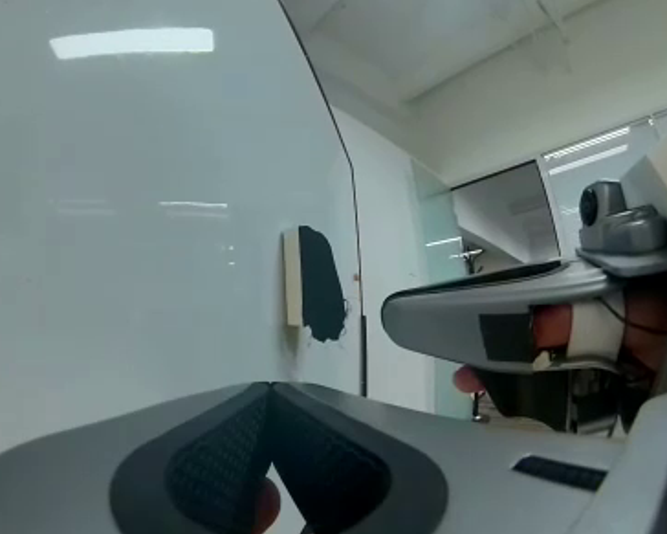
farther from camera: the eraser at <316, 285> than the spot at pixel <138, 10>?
yes
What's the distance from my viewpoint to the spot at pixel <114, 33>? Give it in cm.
roughly 9.0 cm
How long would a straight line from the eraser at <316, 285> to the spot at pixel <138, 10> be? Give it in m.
roughly 0.291 m
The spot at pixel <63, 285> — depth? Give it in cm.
roughly 7.8 cm
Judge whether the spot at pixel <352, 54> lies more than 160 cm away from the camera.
yes
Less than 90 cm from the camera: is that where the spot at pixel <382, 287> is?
no
